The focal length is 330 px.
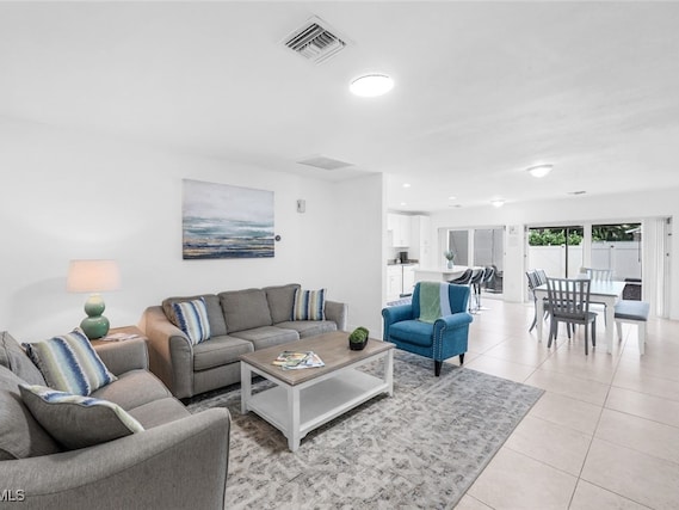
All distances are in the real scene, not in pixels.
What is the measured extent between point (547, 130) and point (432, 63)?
1.72 m

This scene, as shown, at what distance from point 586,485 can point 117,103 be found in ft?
12.8

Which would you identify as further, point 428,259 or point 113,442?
point 428,259

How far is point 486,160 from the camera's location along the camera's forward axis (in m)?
4.01

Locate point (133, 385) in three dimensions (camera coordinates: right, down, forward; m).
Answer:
(-1.32, 0.83, 2.02)

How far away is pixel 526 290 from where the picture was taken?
7.97 metres

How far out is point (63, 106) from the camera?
2.36 metres

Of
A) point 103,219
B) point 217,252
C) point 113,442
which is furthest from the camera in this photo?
point 217,252

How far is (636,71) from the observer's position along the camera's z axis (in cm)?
204

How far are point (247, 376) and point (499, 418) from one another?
2.01 m

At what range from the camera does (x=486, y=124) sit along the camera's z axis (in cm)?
286

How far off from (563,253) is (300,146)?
6.89 metres

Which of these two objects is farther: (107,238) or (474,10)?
(107,238)

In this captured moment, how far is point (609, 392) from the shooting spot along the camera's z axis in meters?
3.14

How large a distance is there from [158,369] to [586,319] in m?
4.93

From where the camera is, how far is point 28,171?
8.65 ft

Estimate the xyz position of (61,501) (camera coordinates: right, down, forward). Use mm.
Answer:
(-837, 739, 942)

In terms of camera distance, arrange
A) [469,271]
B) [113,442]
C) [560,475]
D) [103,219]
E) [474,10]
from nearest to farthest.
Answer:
[113,442] → [474,10] → [560,475] → [103,219] → [469,271]

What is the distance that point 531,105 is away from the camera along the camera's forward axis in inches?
98.1

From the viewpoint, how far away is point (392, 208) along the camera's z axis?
8732 mm

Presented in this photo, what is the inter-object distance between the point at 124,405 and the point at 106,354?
0.62 metres

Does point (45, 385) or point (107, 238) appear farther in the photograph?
point (107, 238)

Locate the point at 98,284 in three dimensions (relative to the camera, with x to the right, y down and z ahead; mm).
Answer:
(-1974, 244, 2576)
